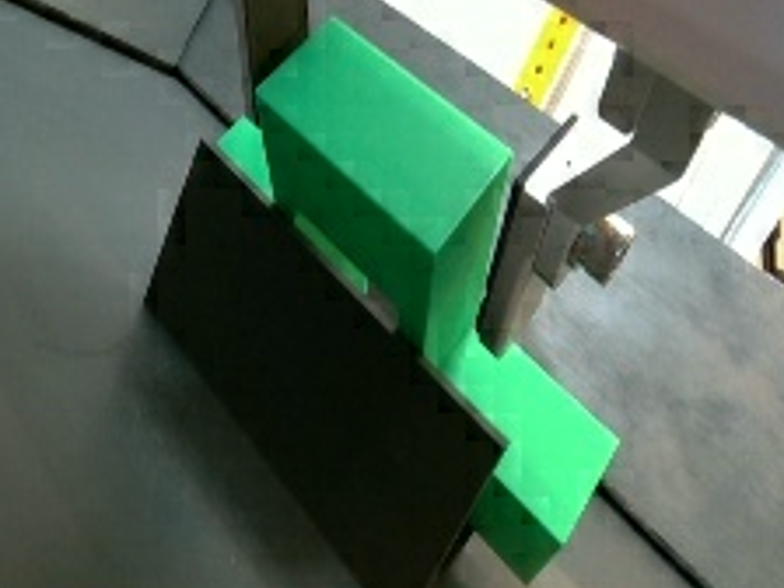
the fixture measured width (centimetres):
4.9
